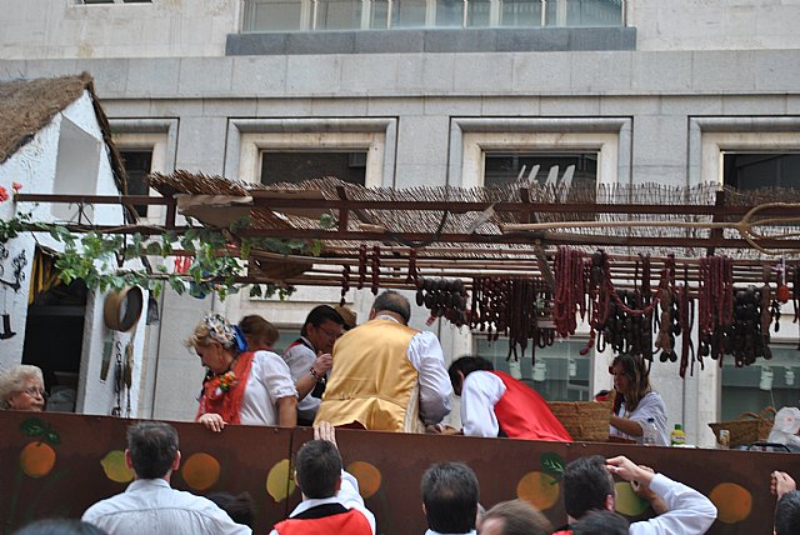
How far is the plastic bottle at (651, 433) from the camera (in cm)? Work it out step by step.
Edges: (653, 418), (650, 445)
Real span: about 19.6 cm
Apparent span = sqrt((653 - 650)^2 + (445 - 418)^2) = 27 px
Focal length: about 1070 px
Distance from the camera = focal length * real span / apparent span = 1070 * 19.6 / 27 = 776.7 cm
